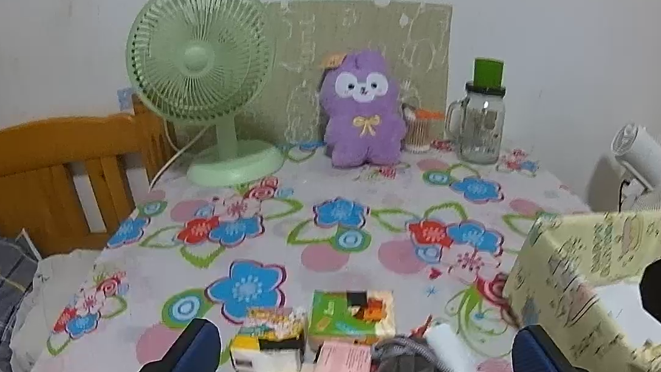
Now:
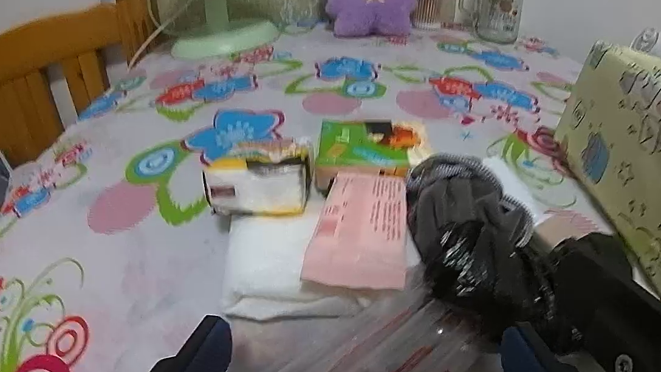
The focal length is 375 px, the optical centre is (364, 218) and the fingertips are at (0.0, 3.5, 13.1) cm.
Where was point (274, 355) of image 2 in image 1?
out of view
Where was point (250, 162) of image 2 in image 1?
[261, 341]
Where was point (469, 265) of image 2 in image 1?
out of view
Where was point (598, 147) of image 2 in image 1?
[531, 309]
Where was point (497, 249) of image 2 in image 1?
out of view
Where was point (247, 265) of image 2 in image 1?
out of view
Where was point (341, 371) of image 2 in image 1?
out of view
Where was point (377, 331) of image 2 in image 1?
out of view
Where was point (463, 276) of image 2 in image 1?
out of view
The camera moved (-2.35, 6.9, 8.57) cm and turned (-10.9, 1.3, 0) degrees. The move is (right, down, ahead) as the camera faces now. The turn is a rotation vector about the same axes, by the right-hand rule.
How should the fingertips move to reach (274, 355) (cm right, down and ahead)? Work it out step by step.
Match in image 1: out of view, so can't triangulate
Depth by eye ~ 14.8 cm
Right of the camera ~ -3.8 cm
Down from the camera ~ 5.8 cm
From the fingertips = (right, down, depth) - fingertips = (-3.8, 5.8, 14.8) - (0.0, 3.5, 13.1) = (-3.8, 2.3, 1.7) cm
Is that point where the fingertips would close? no
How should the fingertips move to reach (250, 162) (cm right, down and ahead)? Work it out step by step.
Match in image 1: (261, 341)
Lens distortion: too large to triangulate
Depth by eye ~ 18.2 cm
Right of the camera ~ -5.7 cm
Down from the camera ~ -2.8 cm
From the fingertips = (right, down, depth) - fingertips = (-5.7, -2.8, 18.2) - (0.0, 3.5, 13.1) = (-5.7, -6.3, 5.1) cm
Is that point where the fingertips would close? no
